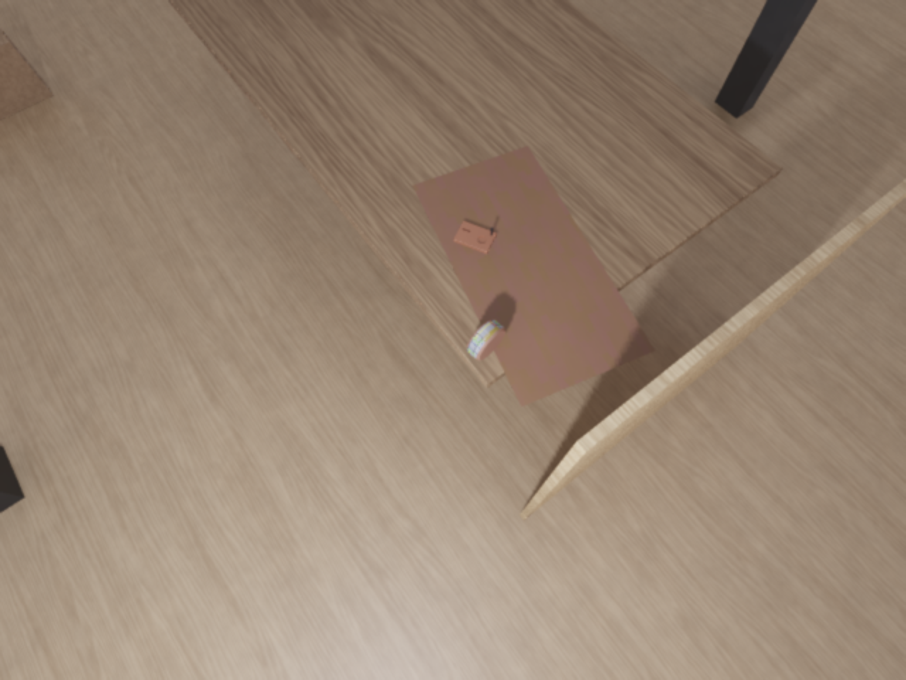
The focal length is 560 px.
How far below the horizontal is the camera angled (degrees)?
66
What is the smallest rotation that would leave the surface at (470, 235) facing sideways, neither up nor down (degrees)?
90
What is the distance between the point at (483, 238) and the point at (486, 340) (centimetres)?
30
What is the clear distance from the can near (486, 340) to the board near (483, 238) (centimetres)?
19
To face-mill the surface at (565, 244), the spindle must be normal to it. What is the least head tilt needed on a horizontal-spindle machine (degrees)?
90
